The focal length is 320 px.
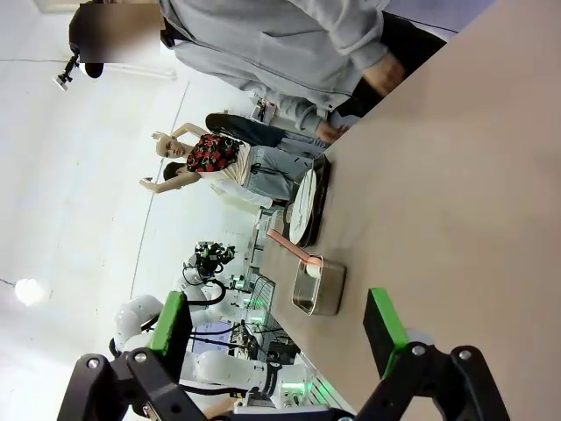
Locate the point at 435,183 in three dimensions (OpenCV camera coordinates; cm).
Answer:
(21.3, -4.4, 40.5)

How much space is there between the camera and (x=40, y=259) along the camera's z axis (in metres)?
3.533

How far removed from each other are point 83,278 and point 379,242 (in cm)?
442.9

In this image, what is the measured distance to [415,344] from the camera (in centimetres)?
9.7

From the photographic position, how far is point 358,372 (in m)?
0.472

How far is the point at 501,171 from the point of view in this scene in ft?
0.924

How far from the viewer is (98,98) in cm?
387.5

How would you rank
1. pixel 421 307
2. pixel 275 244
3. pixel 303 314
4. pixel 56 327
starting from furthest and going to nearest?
pixel 56 327, pixel 275 244, pixel 303 314, pixel 421 307

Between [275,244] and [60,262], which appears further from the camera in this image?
[60,262]

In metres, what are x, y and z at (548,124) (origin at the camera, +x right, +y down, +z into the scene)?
(0.260, -0.089, 0.220)

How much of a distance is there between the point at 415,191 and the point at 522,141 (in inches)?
8.08

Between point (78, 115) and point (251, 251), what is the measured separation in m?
3.257

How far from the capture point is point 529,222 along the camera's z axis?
9.22 inches

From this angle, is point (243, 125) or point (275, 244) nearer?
point (275, 244)

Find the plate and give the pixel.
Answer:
[302, 206]

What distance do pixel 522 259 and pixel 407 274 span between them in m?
0.199

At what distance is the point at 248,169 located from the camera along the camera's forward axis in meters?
1.937

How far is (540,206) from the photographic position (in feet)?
0.731
